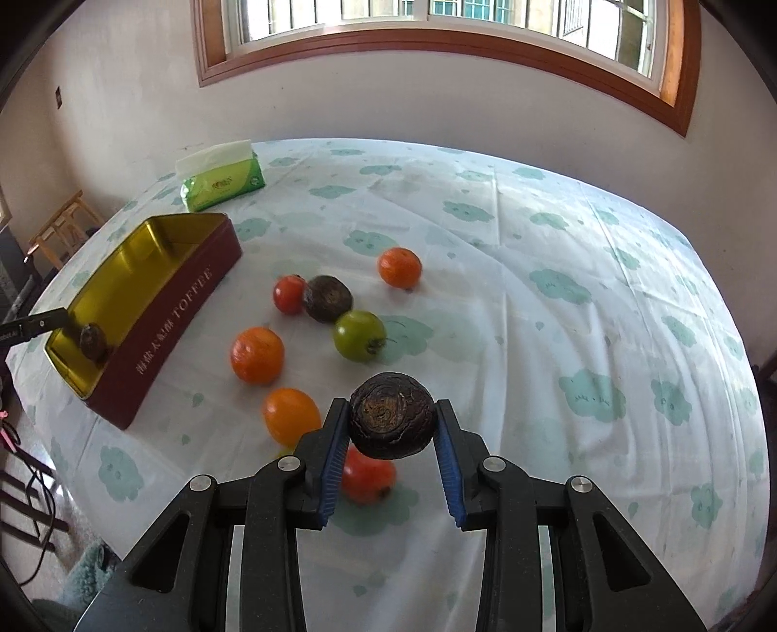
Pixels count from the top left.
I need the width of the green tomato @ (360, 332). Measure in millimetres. ~35 mm
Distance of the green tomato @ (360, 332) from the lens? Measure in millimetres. ~195 mm
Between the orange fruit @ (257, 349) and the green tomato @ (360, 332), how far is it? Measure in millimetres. ~70 mm
